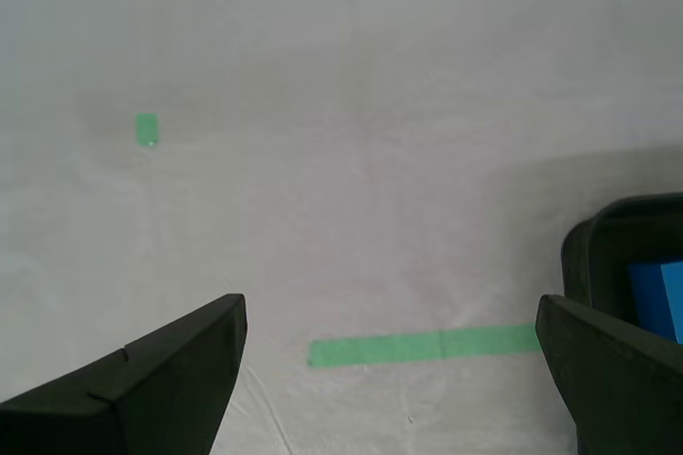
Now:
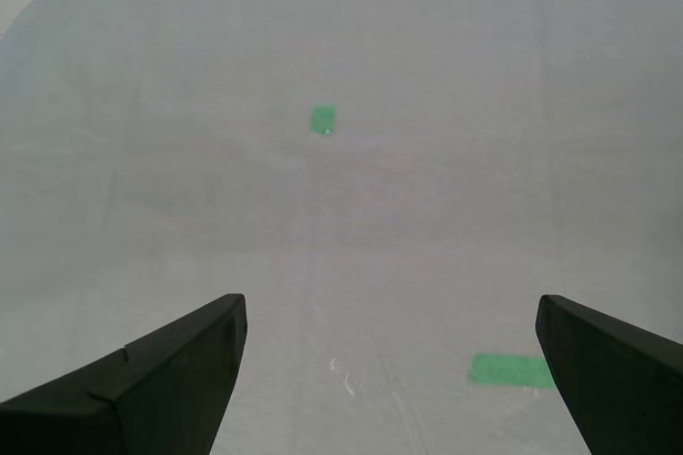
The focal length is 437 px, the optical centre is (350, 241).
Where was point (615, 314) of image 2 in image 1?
[433, 287]
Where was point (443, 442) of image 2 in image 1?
[292, 419]
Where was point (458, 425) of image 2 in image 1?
[302, 404]
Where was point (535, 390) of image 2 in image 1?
[365, 366]
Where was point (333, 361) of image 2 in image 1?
hidden
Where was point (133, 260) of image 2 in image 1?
[11, 300]
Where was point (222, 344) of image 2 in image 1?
on the gripper
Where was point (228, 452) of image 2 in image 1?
hidden
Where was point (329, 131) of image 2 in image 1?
[153, 142]
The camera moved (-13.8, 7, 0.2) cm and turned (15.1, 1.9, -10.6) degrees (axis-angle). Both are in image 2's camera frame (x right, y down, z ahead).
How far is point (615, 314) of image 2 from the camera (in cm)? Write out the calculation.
Same point in image 1: (433, 287)
Lens distortion: small
With the camera's turn undone = (433, 287) rotated by (-15.1, -1.9, 10.6) degrees = (402, 423)
Parallax in x = 402 − 615 = -213 px
Pixels from centre = 402 − 350 = 52 px
Depth = (focal length × move right − pixels from centre × move ahead) ÷ parallax = (437 × (-13.8) − 52 × 0.2) ÷ (-213) = (-6030.6 − 10.4) ÷ (-213) = -6041 ÷ (-213) = 28.4 cm
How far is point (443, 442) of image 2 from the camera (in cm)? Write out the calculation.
Same point in image 1: (292, 419)
Lens distortion: small
With the camera's turn undone = (292, 419) rotated by (-15.1, -1.9, 10.6) degrees = (218, 556)
Parallax in x = 218 − 443 = -225 px
Pixels from centre = 218 − 350 = -132 px
Depth = (focal length × move right − pixels from centre × move ahead) ÷ parallax = (437 × (-13.8) − (-132) × 0.2) ÷ (-225) = (-6030.6 − (-26.4)) ÷ (-225) = -6004.2 ÷ (-225) = 26.7 cm
